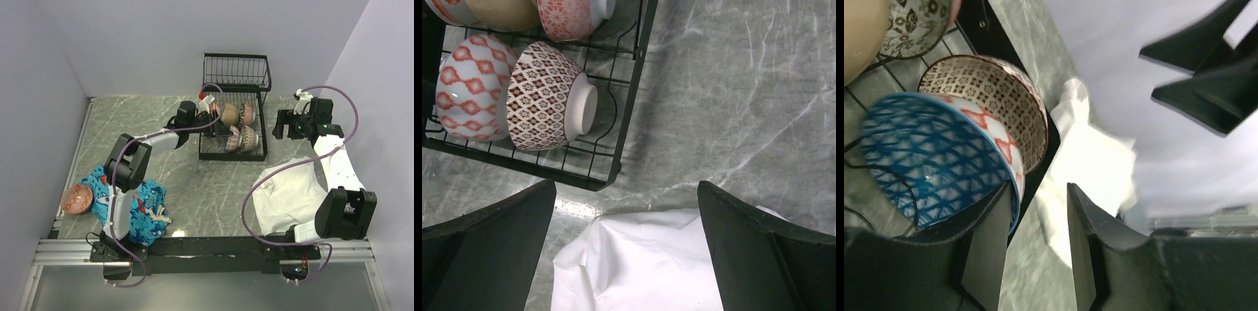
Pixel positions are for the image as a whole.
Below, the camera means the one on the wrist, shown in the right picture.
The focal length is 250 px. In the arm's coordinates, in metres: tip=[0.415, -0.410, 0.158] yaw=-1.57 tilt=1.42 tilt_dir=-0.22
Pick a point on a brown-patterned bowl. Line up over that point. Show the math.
Brown-patterned bowl: pixel (999, 97)
Spot straight below the gripper: (959, 203)
Error right in the image ≈ -0.008 m (measured parallel to the ground, though from here the point appears right of the landing spot)
Error up in the image ≈ 0.076 m
Image right, in the arm's axes = (cos(yaw), sin(yaw)) = (cos(-1.57), sin(-1.57)) = (0.001, -1.000)
Image up, in the arm's axes = (-sin(yaw), cos(yaw)) = (1.000, 0.001)
Move = error right × image right + error up × image up = -0.008 × (0.001, -1.000) + 0.076 × (1.000, 0.001) = (0.076, 0.008) m
Target = tip + move = (0.415, -0.410) + (0.076, 0.008) = (0.491, -0.402) m
Distance to move = √(0.076² + 0.008²) = 0.076 m
Lined up before moving (within 0.02 m)? 0.076 ≥ 0.02, so no
